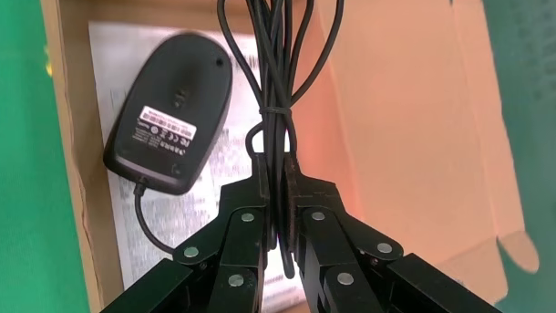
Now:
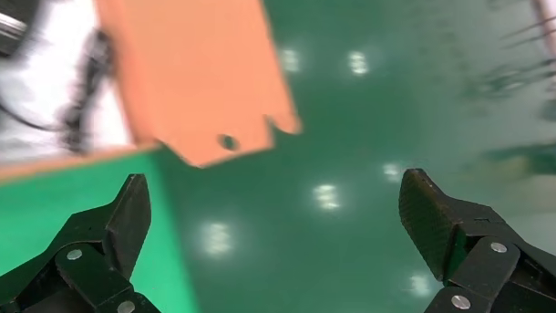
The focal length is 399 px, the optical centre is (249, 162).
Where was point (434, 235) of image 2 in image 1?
on the gripper
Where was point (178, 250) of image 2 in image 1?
out of view
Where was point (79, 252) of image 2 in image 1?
on the gripper
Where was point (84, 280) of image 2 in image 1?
on the gripper
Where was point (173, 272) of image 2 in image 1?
out of view
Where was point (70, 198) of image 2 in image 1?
out of view
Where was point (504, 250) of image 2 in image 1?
on the gripper
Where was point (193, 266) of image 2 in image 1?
out of view
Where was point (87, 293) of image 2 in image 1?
on the gripper
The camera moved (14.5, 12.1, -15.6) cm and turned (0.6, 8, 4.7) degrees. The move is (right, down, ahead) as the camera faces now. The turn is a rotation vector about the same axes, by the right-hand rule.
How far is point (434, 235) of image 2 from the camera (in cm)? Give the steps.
In image 1: it moves with the camera, so can't triangulate
Depth: about 12.3 cm
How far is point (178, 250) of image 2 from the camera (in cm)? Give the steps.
In image 1: out of view, so can't triangulate
Depth: about 49.6 cm
